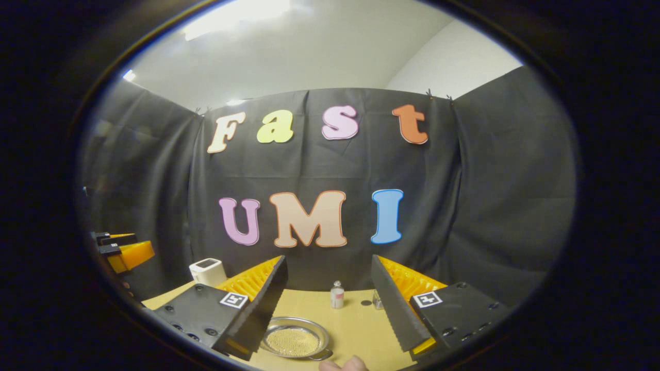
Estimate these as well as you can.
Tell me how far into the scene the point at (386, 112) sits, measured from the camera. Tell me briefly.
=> From where the picture was taken, the point at (386, 112) is about 0.824 m away.
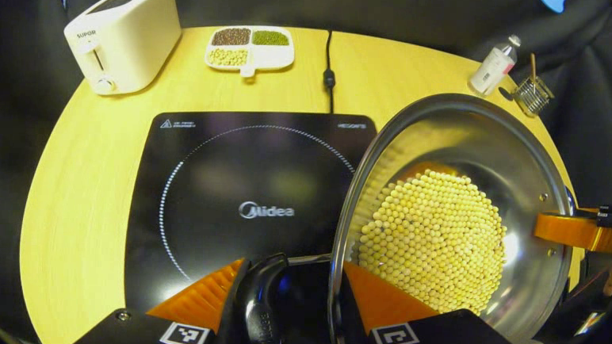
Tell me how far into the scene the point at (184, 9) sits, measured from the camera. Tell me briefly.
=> From where the picture was taken, the point at (184, 9) is about 0.366 m away.
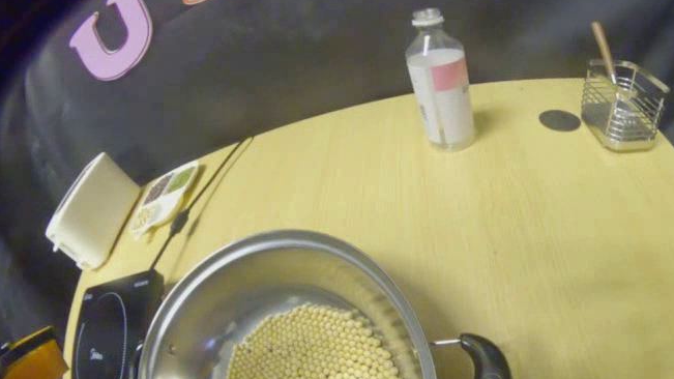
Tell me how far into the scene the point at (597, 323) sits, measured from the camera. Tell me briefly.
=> From where the picture was taken, the point at (597, 323) is about 0.172 m away.
